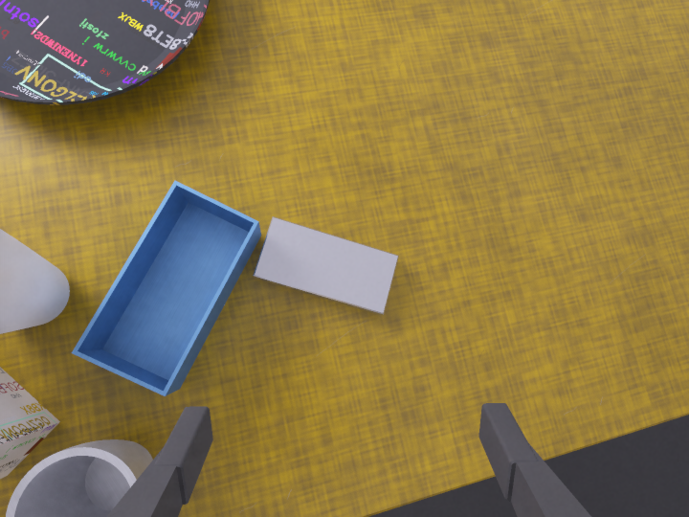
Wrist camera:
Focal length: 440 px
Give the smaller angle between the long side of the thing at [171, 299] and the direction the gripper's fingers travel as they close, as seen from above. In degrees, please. 64
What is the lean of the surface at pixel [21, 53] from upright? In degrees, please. 90
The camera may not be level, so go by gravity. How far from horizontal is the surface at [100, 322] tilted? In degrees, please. 89
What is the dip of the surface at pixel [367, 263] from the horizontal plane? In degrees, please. 0
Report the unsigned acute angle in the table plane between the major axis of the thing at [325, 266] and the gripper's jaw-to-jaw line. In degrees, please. 16
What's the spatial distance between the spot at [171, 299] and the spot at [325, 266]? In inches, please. 4
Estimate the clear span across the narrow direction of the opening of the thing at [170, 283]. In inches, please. 2
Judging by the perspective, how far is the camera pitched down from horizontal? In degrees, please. 77
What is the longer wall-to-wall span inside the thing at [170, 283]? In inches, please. 4
